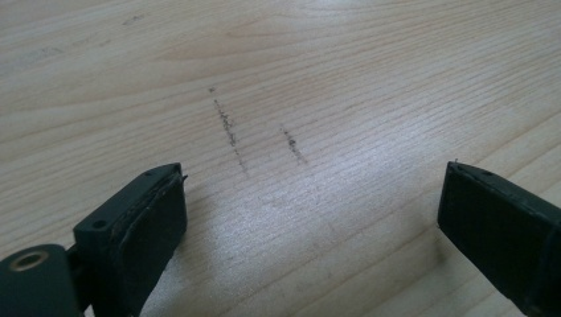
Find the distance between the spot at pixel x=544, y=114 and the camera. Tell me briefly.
Estimated at 12.1 cm.
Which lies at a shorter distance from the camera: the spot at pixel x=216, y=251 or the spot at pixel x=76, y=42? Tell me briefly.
The spot at pixel x=216, y=251, I think.
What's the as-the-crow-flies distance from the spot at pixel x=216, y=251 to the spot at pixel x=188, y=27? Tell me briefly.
Roughly 10.6 cm.
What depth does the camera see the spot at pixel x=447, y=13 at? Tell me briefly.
14.2 cm.
